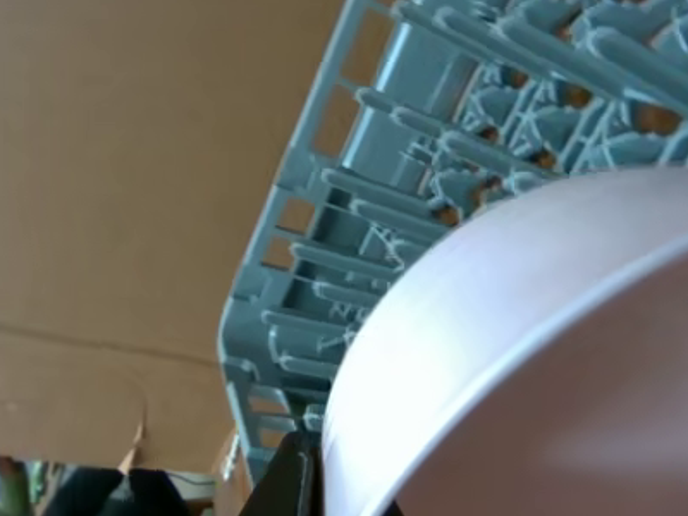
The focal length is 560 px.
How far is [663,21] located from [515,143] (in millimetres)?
88

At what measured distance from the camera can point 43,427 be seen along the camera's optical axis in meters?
0.522

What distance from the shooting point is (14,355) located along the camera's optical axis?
48.1 centimetres

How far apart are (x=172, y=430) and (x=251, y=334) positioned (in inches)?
8.53

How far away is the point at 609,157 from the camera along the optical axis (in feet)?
0.810

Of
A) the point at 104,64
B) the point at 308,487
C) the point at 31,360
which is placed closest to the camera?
the point at 308,487

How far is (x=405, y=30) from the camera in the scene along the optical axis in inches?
14.28

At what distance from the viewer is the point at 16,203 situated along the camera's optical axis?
1.397ft

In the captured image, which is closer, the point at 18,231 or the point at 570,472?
the point at 570,472

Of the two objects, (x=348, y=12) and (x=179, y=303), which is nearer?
(x=348, y=12)

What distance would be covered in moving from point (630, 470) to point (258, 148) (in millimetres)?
387

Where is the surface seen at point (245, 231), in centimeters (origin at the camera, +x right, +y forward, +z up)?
(-8.8, 49.7, 2.4)

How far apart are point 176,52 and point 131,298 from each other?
0.707 feet

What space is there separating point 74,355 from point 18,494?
1494 mm

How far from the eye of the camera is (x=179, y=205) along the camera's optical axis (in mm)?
467

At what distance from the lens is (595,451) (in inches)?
5.17

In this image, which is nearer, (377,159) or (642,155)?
(642,155)

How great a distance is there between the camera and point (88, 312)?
0.485 metres

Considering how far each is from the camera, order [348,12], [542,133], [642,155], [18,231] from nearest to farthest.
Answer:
1. [642,155]
2. [542,133]
3. [348,12]
4. [18,231]

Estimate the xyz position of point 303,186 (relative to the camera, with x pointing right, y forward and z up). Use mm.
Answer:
(-30, 405, 51)

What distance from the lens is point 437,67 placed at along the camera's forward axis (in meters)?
0.363

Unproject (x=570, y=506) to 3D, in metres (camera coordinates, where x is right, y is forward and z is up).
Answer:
(0.053, 0.131, -0.058)

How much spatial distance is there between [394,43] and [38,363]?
0.408m
